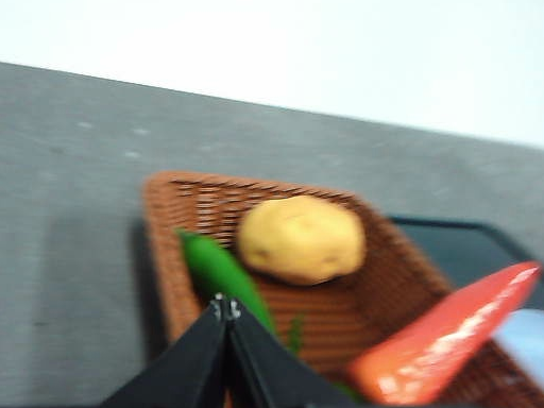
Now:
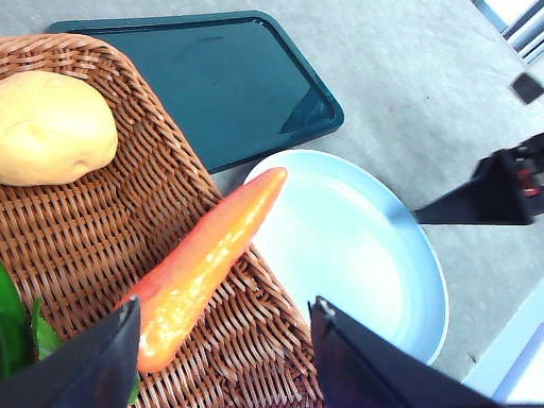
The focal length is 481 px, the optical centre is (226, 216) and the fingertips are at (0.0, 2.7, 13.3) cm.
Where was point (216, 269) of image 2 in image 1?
[466, 335]
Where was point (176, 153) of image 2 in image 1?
[413, 266]
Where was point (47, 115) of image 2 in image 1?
[312, 216]
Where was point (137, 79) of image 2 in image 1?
[379, 217]
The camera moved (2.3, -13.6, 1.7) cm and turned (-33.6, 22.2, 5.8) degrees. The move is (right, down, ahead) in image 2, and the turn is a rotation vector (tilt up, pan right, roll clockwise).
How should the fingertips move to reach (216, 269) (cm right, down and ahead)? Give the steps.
In image 1: (466, 335)
Lens distortion: small
With the camera's turn undone = (466, 335) rotated by (33.6, -22.2, -5.8) degrees = (259, 29)
Disparity in y = 29 − 269 = -240 px
Pixels from centre = 29 − 216 = -187 px
Depth = (focal length × move down − pixels from centre × move ahead) / disparity = (481 × (-13.6) − (-187) × 1.7) / (-240) = (-6541.6 − (-317.9)) / (-240) = -6223.7 / (-240) = 25.9 cm
Right of the camera = (x − centre x) × depth / focal length = (216 − 226) × 25.9 / 481 = -0.5 cm
Down from the camera = (y − centre y) × depth / focal length = (269 − 216) × 25.9 / 481 = 2.9 cm
Offset = (right, down, depth) − fingertips = (-0.5, 2.9, 25.9) − (0.0, 2.7, 13.3) = (-0.5, 0.2, 12.6) cm
Between the fingers? no
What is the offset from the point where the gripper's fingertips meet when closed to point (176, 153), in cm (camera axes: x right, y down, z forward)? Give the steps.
In image 1: (413, 266)
Lens distortion: small
With the camera's turn undone = (413, 266) rotated by (33.6, -22.2, -5.8) degrees = (212, -44)
Disparity in y = -44 − 153 = -197 px
Pixels from centre = -44 − 216 = -260 px
Depth = (focal length × move down − pixels from centre × move ahead) / disparity = (481 × (-13.6) − (-260) × 1.7) / (-197) = (-6541.6 − (-442)) / (-197) = -6099.6 / (-197) = 31.0 cm
Right of the camera = (x − centre x) × depth / focal length = (176 − 226) × 31.0 / 481 = -3.2 cm
Down from the camera = (y − centre y) × depth / focal length = (153 − 216) × 31.0 / 481 = -4.1 cm
Offset = (right, down, depth) − fingertips = (-3.2, -4.1, 31.0) − (0.0, 2.7, 13.3) = (-3.2, -6.8, 17.7) cm
Between the fingers? no
